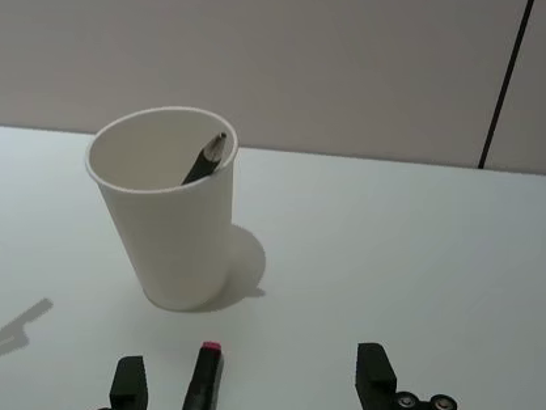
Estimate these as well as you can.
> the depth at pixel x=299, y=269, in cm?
Its depth is about 37.3 cm.
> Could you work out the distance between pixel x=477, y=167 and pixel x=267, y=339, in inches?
Close to 9.8 in.
